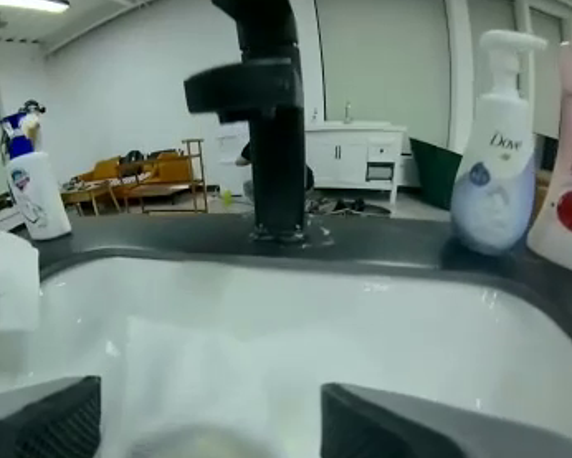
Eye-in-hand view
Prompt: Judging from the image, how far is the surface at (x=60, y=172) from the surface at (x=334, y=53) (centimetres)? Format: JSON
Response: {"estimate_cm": 445.2}

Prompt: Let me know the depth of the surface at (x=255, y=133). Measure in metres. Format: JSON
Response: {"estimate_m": 0.199}

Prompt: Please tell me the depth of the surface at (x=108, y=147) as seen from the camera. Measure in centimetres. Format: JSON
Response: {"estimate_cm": 316.3}

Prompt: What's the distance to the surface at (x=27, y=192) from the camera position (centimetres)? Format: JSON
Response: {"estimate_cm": 19.7}

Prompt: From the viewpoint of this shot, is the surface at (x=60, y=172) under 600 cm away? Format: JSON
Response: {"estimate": true}

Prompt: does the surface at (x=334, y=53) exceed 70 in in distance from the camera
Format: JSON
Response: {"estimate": true}

